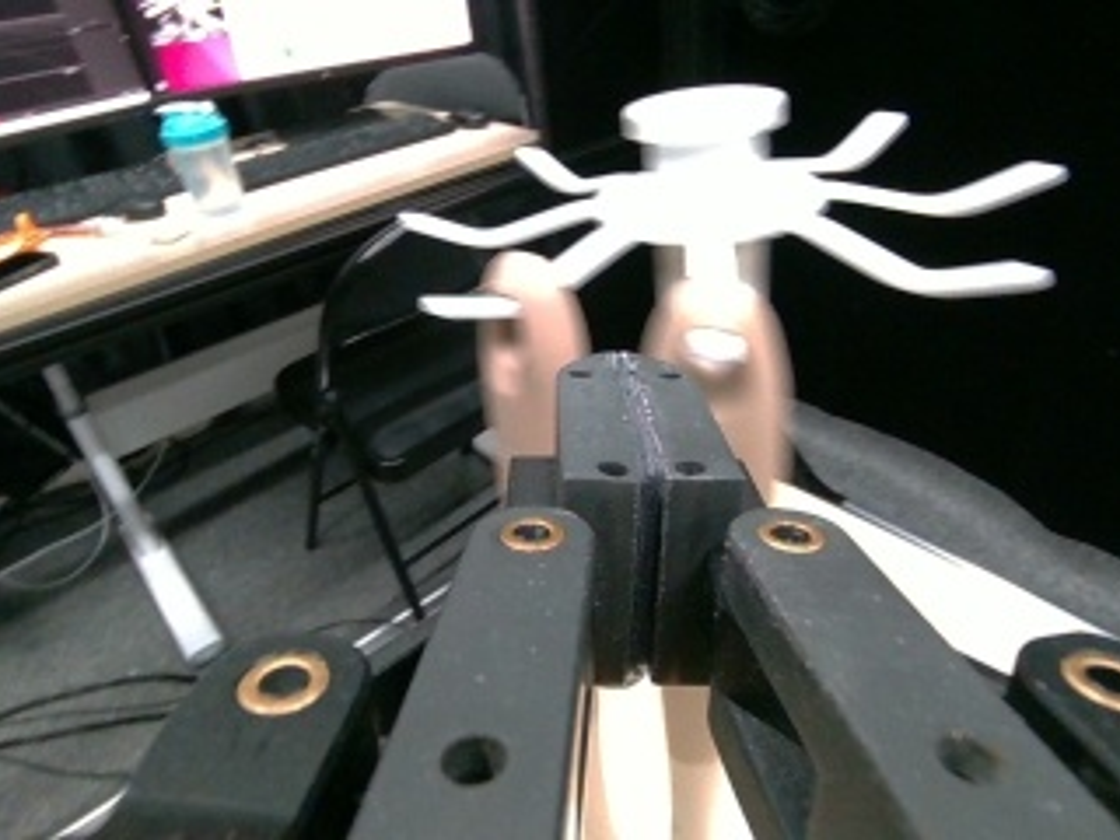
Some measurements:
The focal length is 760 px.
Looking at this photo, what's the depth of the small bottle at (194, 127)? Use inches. Approx. 44.5 inches.
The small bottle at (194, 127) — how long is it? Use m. Approx. 0.161 meters.
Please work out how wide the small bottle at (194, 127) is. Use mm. Approx. 87 millimeters.
